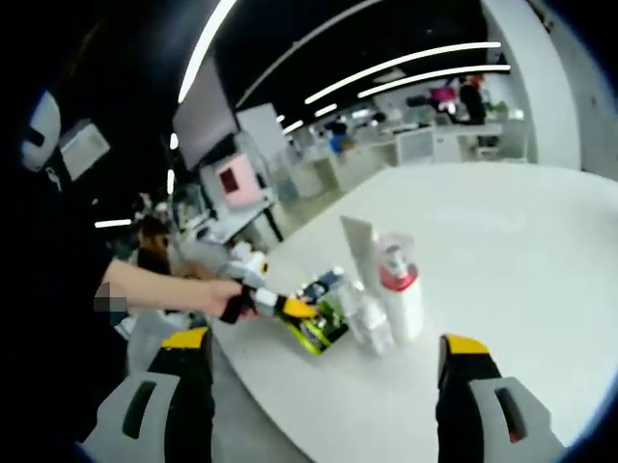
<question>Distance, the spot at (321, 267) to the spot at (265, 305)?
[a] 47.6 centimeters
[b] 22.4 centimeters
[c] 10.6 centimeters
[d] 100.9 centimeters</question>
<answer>b</answer>
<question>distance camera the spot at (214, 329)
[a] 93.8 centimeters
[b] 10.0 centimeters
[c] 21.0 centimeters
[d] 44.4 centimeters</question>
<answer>d</answer>
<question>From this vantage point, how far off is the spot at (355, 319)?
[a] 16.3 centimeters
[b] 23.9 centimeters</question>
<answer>b</answer>
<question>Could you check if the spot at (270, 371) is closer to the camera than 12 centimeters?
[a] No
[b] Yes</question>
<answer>a</answer>
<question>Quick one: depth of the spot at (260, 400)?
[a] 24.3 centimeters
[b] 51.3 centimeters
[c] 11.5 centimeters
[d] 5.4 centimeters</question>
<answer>a</answer>
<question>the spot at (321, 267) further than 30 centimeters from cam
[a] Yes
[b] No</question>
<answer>a</answer>
